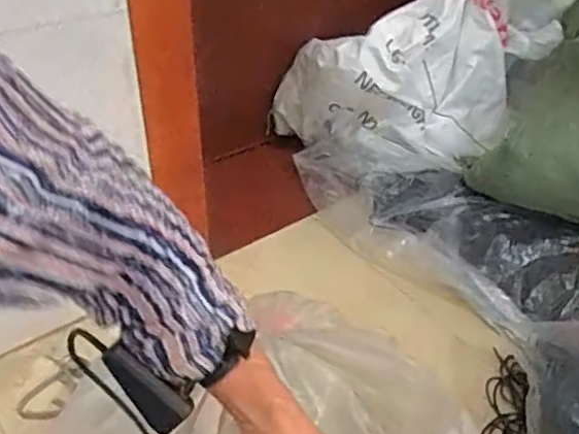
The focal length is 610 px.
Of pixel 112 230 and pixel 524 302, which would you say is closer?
pixel 112 230

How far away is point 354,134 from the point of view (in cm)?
122.4

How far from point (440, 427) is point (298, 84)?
73.9 centimetres

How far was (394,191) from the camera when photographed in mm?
1162

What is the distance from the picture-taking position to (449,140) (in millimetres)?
1237

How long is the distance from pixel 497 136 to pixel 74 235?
3.498 feet

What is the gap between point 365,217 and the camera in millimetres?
1142

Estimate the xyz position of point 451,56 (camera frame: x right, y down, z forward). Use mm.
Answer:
(316, -312, 1175)

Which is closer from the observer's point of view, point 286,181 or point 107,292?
point 107,292

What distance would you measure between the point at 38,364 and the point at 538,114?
3.008 ft

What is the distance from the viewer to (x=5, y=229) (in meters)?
0.248

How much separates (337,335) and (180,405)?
0.440 meters

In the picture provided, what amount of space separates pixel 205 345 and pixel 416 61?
0.889 metres

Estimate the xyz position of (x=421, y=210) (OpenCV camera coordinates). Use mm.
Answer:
(248, -12, 1127)

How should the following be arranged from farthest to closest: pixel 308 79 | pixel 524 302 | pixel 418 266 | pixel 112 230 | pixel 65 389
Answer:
pixel 308 79 > pixel 418 266 > pixel 524 302 > pixel 65 389 > pixel 112 230

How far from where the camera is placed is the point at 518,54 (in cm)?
119.9

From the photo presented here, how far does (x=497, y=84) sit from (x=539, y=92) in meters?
0.123

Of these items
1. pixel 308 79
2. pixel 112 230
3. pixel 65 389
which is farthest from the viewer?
pixel 308 79

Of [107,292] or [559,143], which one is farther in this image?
[559,143]

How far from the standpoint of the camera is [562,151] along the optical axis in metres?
1.017

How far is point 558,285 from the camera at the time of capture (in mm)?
961

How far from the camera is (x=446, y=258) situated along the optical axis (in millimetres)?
1045

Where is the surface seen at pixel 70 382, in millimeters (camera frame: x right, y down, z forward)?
(-298, 229, 878)
